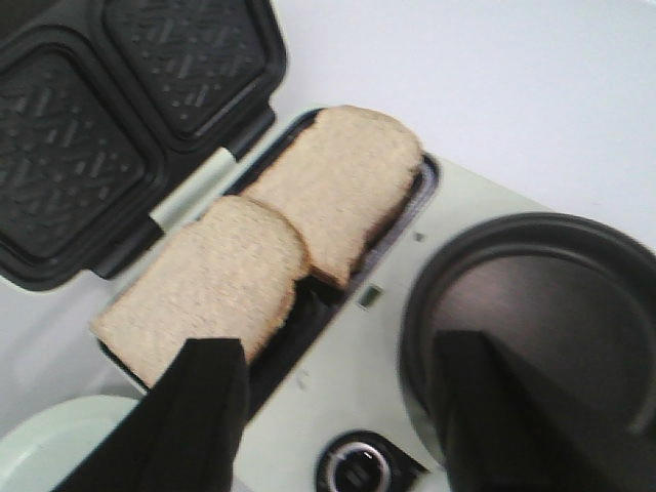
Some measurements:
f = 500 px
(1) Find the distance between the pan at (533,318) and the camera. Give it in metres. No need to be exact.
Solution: 0.32 metres
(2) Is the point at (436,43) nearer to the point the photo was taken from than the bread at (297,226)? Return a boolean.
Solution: False
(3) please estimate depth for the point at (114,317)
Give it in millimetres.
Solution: 336 millimetres
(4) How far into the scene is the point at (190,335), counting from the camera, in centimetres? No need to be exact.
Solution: 32 centimetres
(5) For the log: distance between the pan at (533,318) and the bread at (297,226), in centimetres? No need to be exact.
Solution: 16 centimetres
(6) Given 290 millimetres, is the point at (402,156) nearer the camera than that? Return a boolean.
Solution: False
